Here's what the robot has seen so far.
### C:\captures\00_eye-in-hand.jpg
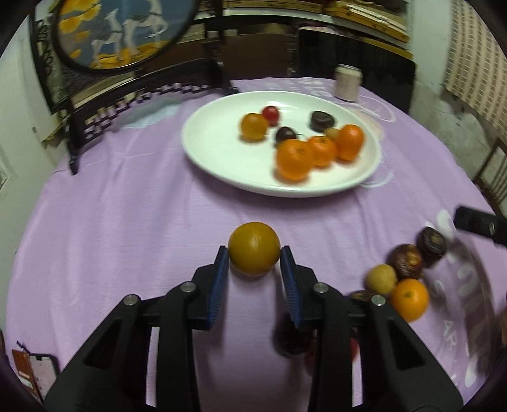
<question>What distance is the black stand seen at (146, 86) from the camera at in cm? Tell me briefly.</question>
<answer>Looks like 30 cm.</answer>
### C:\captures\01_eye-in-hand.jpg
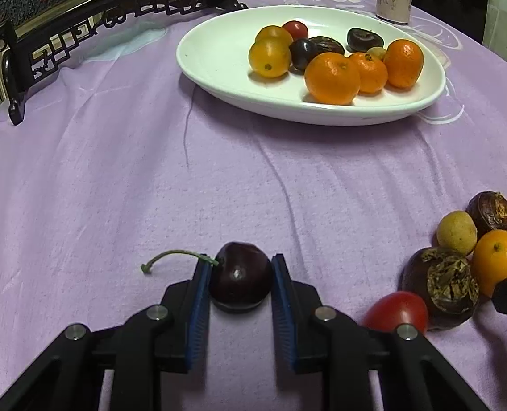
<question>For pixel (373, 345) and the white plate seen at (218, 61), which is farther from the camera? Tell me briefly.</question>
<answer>The white plate seen at (218, 61), I'd say.</answer>
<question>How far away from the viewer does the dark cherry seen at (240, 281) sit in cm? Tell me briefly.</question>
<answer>Roughly 11 cm.</answer>
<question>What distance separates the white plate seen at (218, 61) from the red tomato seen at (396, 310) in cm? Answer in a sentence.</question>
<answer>That's roughly 25 cm.</answer>
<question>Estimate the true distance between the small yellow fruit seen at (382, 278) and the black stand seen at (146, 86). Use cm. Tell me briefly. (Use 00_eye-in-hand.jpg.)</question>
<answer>Around 47 cm.</answer>
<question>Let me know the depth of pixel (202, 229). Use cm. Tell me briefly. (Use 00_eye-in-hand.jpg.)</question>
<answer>Depth: 17 cm.</answer>
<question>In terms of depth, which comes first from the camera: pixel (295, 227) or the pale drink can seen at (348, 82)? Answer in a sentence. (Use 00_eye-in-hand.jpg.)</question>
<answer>It's pixel (295, 227).</answer>
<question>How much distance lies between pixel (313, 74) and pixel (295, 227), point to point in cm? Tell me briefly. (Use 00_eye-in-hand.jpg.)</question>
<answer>Just about 305 cm.</answer>
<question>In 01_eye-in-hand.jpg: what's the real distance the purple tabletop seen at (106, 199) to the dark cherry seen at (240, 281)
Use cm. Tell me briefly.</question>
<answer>Best guess: 11 cm.</answer>
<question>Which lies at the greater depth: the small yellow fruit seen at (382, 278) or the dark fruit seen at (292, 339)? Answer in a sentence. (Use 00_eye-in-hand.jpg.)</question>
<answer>The small yellow fruit is the more distant one.</answer>
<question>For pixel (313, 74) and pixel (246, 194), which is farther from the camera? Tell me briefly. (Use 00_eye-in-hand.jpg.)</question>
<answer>Looks like pixel (313, 74).</answer>
